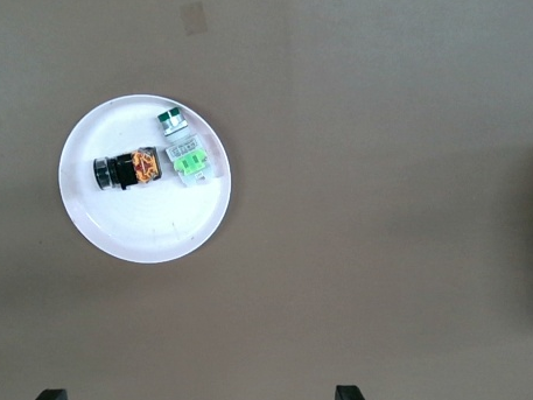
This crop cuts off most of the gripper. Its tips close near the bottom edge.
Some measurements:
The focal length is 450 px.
How far would the fingers have to move in a straight line to touch the switch? Roughly is fine. 35 centimeters
How far in front of the tool tip does the plate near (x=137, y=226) sit along the approach axis, ignoring sideways offset? Roughly is fine. 36 centimeters
In the tool frame, where vertically is the plate compared with the gripper's line of pointing? Roughly is fine. up by 3 centimeters
